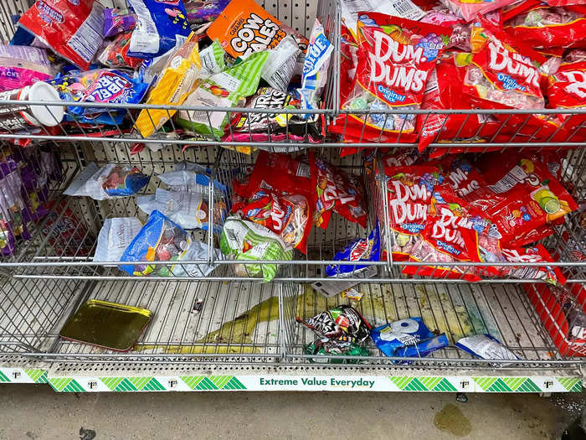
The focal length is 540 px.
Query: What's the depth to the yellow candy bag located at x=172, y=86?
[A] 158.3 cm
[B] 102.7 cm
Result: B
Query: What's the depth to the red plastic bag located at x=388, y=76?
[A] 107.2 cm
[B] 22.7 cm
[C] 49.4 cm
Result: A
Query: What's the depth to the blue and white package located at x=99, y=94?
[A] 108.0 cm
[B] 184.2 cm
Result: A
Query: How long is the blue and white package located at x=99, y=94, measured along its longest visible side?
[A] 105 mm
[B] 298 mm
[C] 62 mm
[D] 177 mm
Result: D
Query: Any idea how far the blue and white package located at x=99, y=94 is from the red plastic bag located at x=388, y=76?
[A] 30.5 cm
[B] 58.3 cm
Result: B
